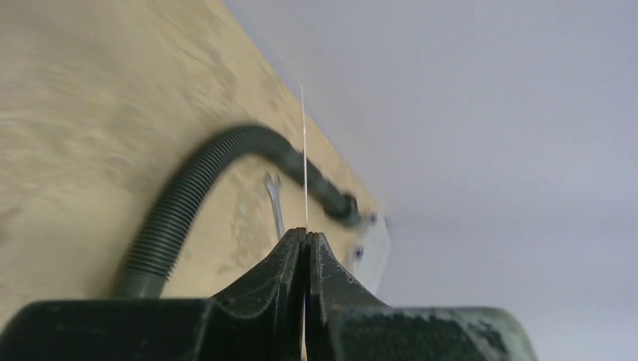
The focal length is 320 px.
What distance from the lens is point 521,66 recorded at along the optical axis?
42.4 cm

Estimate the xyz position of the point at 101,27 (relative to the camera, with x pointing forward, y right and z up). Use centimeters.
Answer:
(31.2, -21.8, 15.2)

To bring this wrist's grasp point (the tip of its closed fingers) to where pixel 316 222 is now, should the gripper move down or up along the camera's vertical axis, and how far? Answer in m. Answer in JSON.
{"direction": "down", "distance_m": 0.054}

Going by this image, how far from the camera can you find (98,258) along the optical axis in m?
0.31

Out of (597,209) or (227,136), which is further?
(597,209)

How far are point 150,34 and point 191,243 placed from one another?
0.25m

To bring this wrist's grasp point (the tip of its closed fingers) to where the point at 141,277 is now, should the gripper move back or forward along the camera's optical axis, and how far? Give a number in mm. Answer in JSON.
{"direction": "forward", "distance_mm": 152}

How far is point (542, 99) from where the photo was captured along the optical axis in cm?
46.2

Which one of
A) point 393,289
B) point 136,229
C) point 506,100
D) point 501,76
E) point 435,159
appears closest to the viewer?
point 136,229

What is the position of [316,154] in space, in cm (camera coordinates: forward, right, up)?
(65.7, -1.6, 5.8)

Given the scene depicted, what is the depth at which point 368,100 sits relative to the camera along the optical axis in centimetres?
54.6

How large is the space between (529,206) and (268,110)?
0.60 m

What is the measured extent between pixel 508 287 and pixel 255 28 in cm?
80.4

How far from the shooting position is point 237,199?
46.8 cm

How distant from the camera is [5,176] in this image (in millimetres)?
251

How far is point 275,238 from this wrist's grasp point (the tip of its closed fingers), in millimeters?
407

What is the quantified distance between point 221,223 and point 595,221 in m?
0.79

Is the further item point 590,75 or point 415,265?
point 415,265

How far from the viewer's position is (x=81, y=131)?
0.30 m

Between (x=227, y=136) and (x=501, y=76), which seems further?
(x=501, y=76)

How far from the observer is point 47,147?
0.898ft

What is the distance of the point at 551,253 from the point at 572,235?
0.07 metres

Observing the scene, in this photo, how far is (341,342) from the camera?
0.102 ft

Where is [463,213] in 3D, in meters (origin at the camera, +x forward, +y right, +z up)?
(0.811, 0.352, -0.077)

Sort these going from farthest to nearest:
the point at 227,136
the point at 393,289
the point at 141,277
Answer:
the point at 393,289 > the point at 227,136 > the point at 141,277

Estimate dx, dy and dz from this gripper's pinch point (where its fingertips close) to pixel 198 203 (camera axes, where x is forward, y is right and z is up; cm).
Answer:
(21.0, -13.1, 0.2)

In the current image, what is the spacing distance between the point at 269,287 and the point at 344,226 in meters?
0.60
